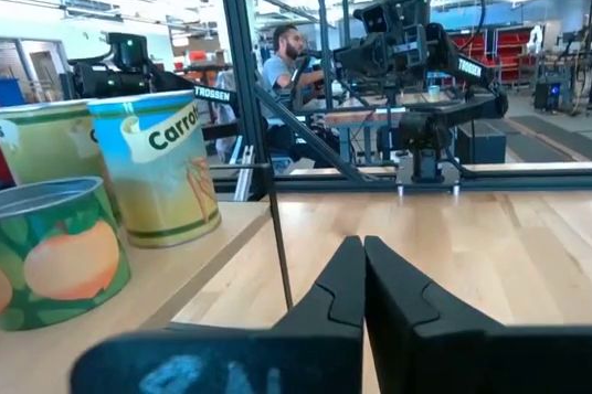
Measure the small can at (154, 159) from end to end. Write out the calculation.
Actual span ≈ 9.8 cm
Edges: (140, 95), (173, 244)
Span in the image = sqrt((173 - 140)^2 + (244 - 95)^2) = 153 px
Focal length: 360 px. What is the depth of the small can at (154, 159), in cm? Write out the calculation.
Distance = focal length * actual span / span in the image = 360 * 9.8 / 153 = 23.1 cm
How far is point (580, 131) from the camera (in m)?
4.328
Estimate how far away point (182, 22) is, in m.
4.709
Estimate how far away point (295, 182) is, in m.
0.809
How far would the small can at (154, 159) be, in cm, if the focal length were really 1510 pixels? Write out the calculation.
Distance = focal length * actual span / span in the image = 1510 * 9.8 / 153 = 96.7 cm
